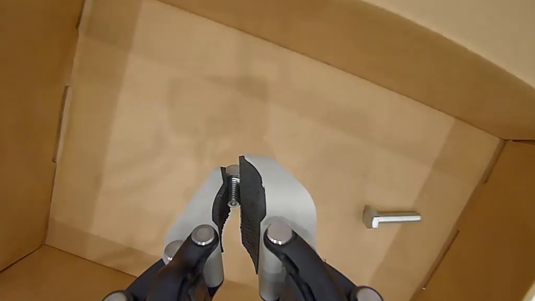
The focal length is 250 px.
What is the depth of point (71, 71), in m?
0.17
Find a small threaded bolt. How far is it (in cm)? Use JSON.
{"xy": [232, 186], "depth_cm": 12.4}
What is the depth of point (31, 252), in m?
0.19
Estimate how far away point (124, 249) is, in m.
0.20
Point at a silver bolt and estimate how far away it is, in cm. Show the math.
Pixel: (392, 218)
Opposite edges: (362, 216), (411, 222)
Size in the image = sqrt((411 - 362)^2 + (222 - 216)^2) = 49 px
True size: about 3.6 cm
Distance from the camera = focal length * true size / size in the image = 250 * 3.6 / 49 = 18.4 cm
